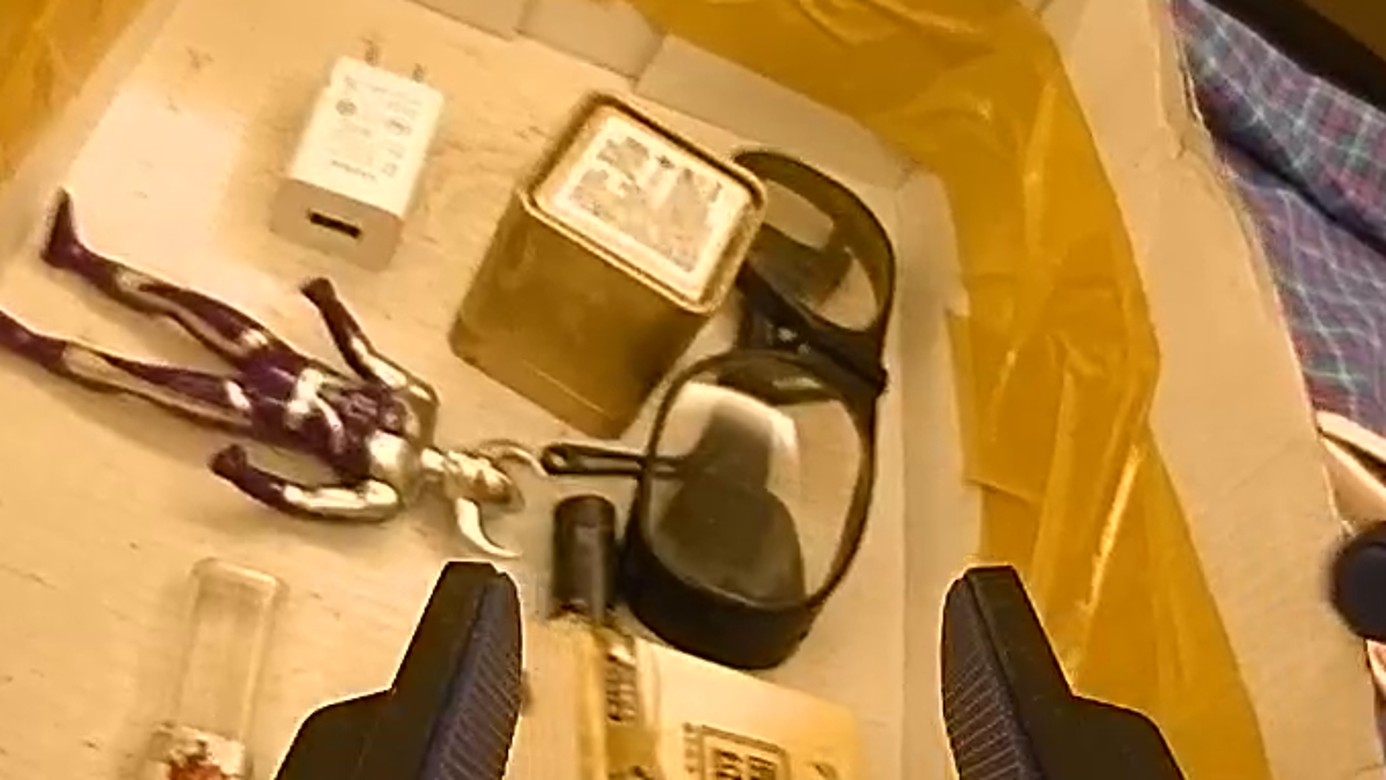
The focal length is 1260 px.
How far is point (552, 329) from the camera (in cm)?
26.4
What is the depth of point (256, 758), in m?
0.201
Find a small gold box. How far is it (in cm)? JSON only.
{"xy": [615, 252], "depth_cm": 24.9}
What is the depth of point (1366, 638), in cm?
15.8
